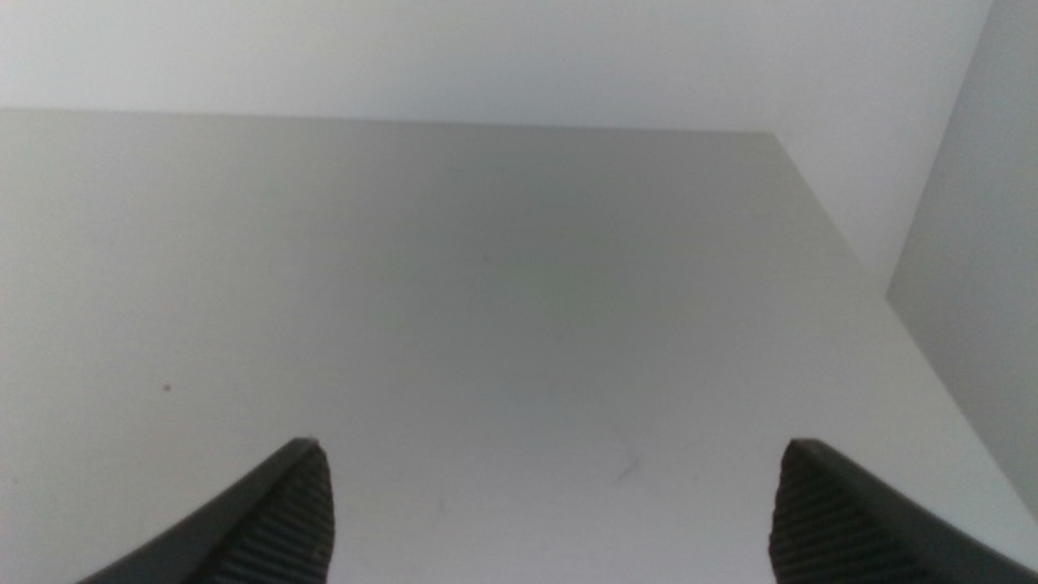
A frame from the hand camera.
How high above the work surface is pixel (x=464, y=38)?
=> 7.6 cm
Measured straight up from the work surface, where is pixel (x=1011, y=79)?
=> 7.4 cm
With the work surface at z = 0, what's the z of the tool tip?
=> 14.0 cm
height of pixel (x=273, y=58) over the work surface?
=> 5.5 cm
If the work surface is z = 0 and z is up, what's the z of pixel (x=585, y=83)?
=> 4.2 cm
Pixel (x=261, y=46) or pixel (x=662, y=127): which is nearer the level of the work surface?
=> pixel (x=662, y=127)
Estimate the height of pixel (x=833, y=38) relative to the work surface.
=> 8.3 cm
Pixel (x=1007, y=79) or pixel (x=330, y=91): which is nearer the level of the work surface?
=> pixel (x=330, y=91)
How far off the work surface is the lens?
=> 23.2 cm
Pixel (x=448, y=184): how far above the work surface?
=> 0.0 cm
